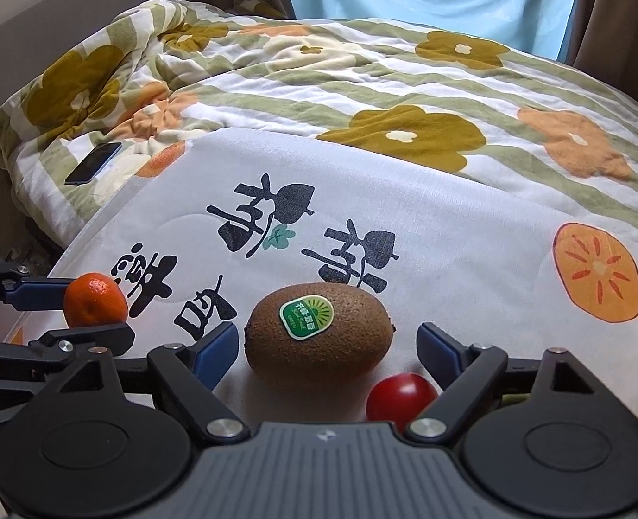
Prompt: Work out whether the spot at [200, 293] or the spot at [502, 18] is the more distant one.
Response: the spot at [502, 18]

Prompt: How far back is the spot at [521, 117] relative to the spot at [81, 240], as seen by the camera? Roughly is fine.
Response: 15 inches

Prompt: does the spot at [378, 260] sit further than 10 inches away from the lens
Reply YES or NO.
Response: NO

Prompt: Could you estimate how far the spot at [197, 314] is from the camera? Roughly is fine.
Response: 7 inches

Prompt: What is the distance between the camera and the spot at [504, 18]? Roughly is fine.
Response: 38 inches

